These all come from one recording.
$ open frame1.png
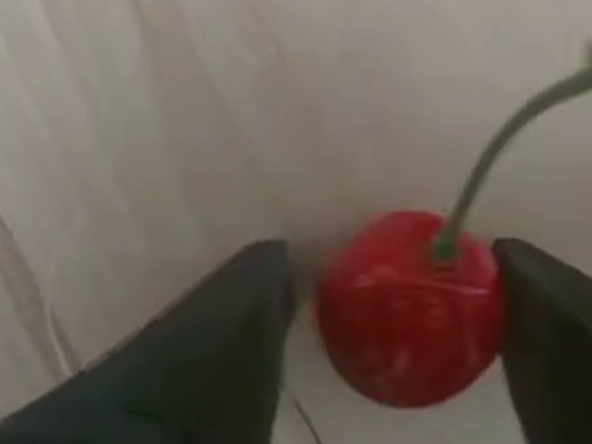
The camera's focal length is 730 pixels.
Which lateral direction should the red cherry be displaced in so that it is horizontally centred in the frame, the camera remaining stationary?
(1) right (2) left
(2) left
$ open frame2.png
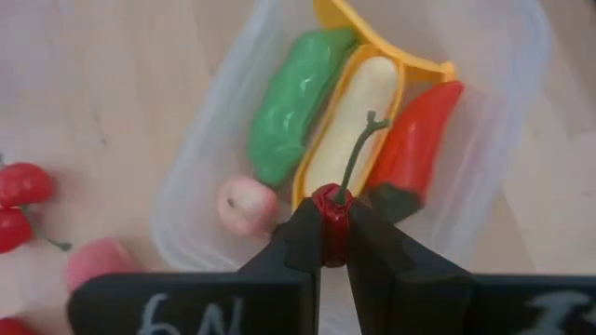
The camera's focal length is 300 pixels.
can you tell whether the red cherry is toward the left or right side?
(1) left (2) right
(1) left
